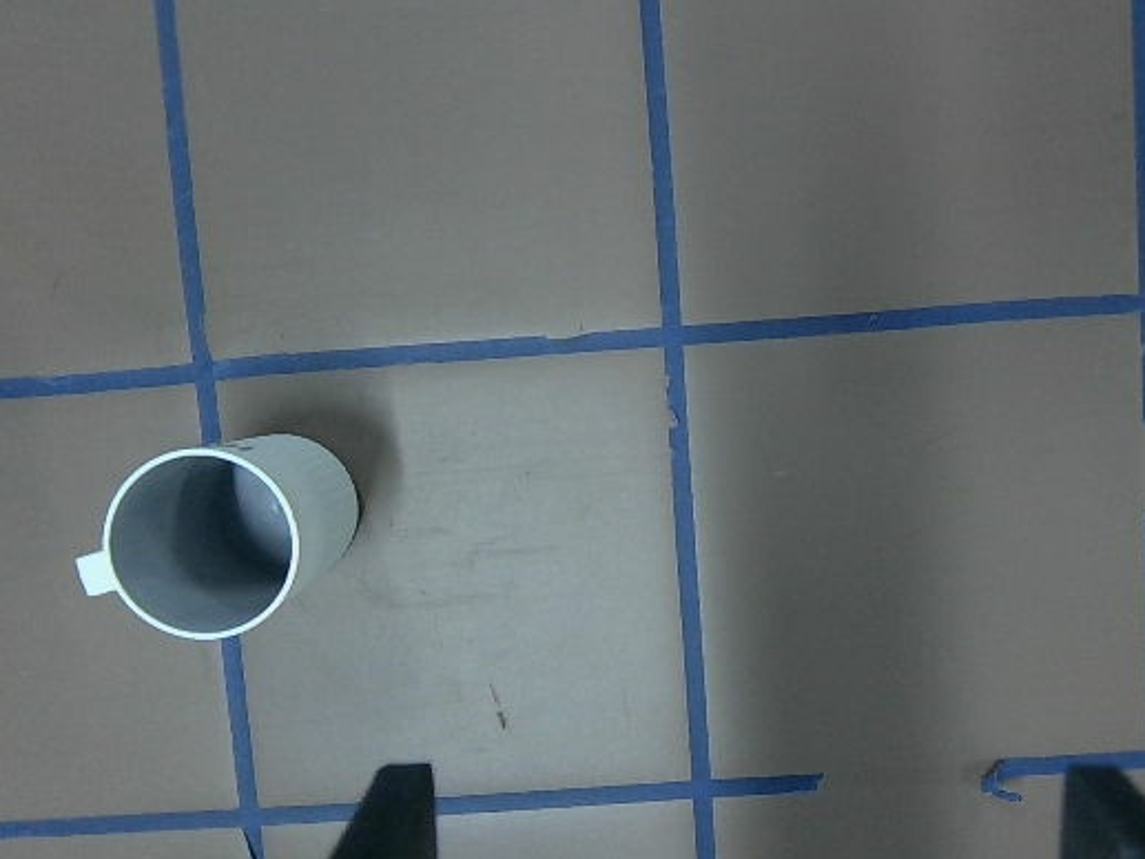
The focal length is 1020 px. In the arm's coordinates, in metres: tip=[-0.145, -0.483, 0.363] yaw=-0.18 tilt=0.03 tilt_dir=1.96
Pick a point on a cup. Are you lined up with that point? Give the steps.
Cup: pixel (209, 539)
Where the gripper would land: (698, 477)
Error right in the image ~ -0.246 m
Error up in the image ~ -0.027 m
Image right, in the arm's axes = (cos(yaw), sin(yaw)) = (cos(-0.18), sin(-0.18)) = (0.984, -0.179)
Image up, in the arm's axes = (-sin(yaw), cos(yaw)) = (0.179, 0.984)
Move = error right * image right + error up * image up = -0.246 * (0.984, -0.179) + (-0.027) * (0.179, 0.984) = (-0.247, 0.017) m
Target = tip + move = (-0.145, -0.483) + (-0.247, 0.017) = (-0.392, -0.466) m
Length of the move = sqrt((-0.247)**2 + 0.017**2) = 0.248 m
Lined up (within 0.02 m)? 0.248 >= 0.02, so no
